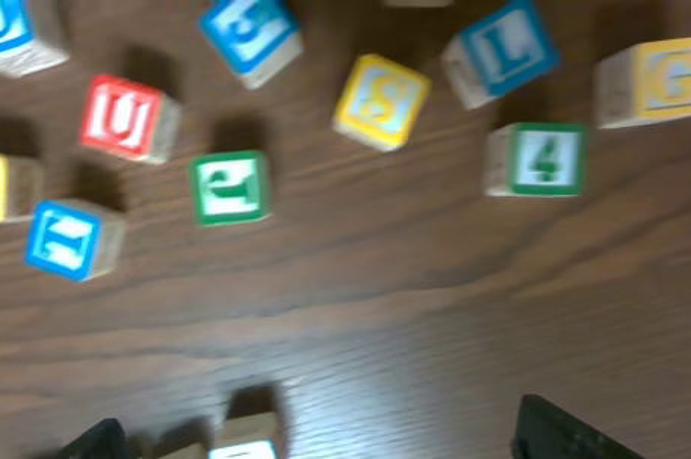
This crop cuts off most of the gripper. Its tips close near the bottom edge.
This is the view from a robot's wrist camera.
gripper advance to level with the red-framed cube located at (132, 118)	5.8 inches
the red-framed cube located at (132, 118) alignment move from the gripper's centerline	left: 3.0 inches and up: 1.7 inches
